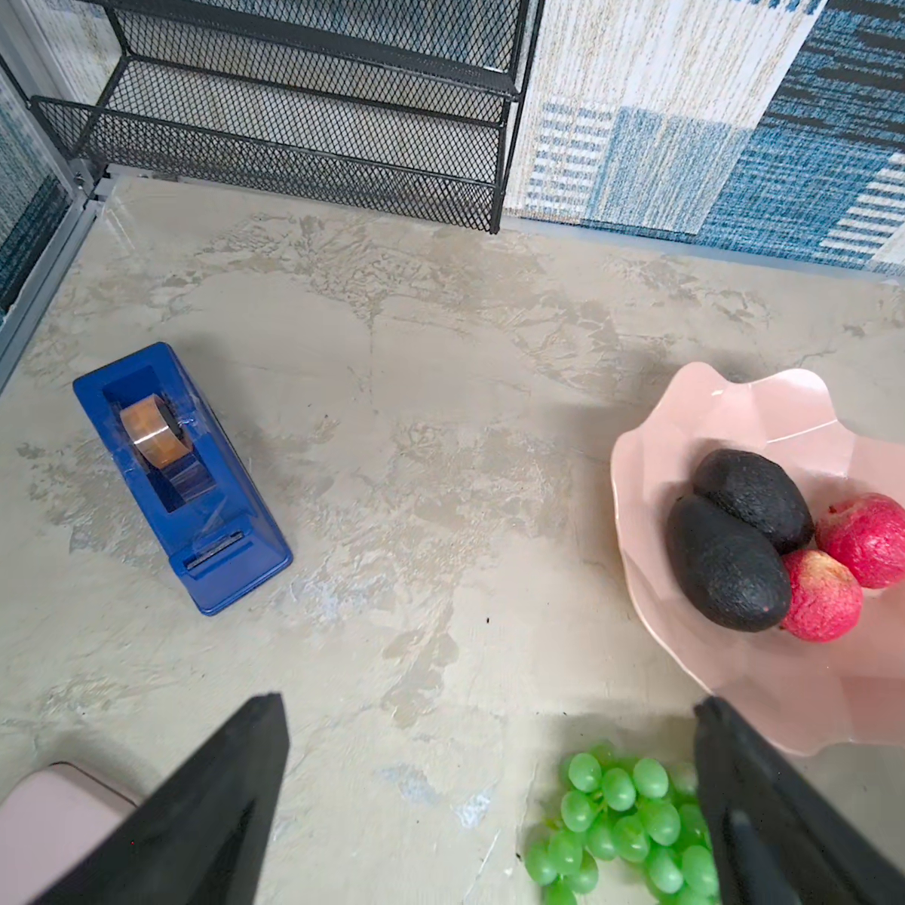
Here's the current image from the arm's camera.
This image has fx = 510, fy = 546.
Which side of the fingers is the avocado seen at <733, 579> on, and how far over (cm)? That's 15.7 centimetres right.
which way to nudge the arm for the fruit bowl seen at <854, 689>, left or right Right!
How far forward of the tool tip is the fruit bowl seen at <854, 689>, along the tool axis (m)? The fruit bowl seen at <854, 689> is 0.159 metres ahead.
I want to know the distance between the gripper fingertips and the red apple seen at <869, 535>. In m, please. About 0.348 metres straight-line.
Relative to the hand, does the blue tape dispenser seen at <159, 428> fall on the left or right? Easy: left.
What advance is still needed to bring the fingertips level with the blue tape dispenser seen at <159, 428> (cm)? 20.6 centimetres ahead.
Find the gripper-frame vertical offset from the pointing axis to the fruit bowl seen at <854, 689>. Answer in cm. The up/down move of the end effector in its own frame that lines it up with the fruit bowl seen at <854, 689> is 19.3 centimetres down.
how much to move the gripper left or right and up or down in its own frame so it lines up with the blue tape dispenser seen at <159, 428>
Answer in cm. The alignment correction needed for the blue tape dispenser seen at <159, 428> in the gripper frame is 18.7 centimetres left and 4.0 centimetres down.
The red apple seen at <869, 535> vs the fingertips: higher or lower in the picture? In the picture, the red apple seen at <869, 535> appears higher than the fingertips.
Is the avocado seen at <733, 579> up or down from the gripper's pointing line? In the gripper's own frame, the vertical direction toward the avocado seen at <733, 579> is down.
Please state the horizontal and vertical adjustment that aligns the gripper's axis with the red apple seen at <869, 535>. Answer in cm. To line the gripper up with the red apple seen at <869, 535> in its own frame, it should move 25.4 centimetres right and 11.6 centimetres down.
